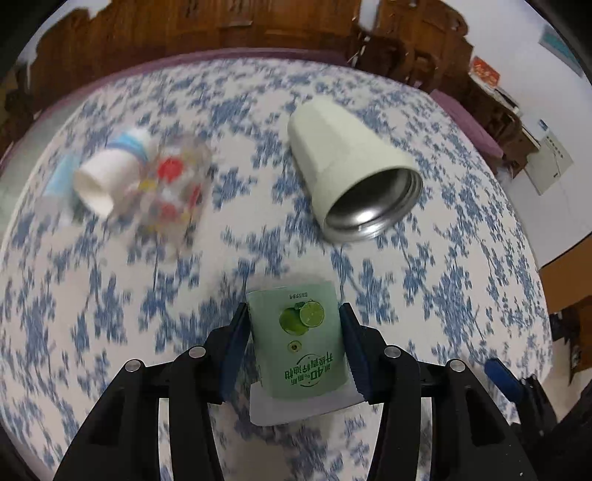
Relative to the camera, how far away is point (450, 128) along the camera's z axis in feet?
1.292

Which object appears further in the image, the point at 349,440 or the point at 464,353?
the point at 464,353

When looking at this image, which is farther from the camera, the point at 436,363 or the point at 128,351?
the point at 436,363

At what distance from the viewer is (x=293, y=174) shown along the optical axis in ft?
0.760

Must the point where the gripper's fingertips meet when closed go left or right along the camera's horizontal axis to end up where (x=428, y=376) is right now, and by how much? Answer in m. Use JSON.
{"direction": "right", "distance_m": 0.047}

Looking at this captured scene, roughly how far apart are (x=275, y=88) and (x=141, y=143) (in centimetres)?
26.1

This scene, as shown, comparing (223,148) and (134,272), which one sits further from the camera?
(223,148)

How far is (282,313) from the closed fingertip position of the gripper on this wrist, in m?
0.034

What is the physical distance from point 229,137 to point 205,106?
101 mm

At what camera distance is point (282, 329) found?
0.314ft

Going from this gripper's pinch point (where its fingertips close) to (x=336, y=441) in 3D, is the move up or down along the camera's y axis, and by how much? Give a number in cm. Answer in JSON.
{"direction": "down", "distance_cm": 11.2}

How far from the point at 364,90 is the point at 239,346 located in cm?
51.2

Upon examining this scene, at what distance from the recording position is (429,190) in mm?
262

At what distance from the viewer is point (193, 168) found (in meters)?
0.164

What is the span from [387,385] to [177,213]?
0.159m

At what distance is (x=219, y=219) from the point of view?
196 millimetres

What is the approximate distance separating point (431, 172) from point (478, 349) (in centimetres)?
25.0

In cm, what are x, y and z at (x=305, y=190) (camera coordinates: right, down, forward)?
(1.0, -6.1, 22.4)

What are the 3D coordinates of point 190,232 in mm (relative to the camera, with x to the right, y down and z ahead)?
(-94, -17, 186)

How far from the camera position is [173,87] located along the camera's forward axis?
1.000 feet

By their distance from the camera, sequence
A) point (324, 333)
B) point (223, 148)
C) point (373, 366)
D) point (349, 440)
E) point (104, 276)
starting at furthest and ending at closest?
point (223, 148) → point (104, 276) → point (349, 440) → point (324, 333) → point (373, 366)

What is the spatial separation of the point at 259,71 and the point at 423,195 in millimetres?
396

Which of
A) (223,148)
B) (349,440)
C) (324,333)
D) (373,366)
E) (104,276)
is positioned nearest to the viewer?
(373,366)

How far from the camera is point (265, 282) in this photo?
178 millimetres

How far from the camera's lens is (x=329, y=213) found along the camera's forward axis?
188mm

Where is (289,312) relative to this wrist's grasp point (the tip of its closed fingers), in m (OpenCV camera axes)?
(-0.002, -0.008, -0.033)

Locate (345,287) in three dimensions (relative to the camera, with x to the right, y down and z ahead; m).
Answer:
(0.042, 0.030, 0.185)
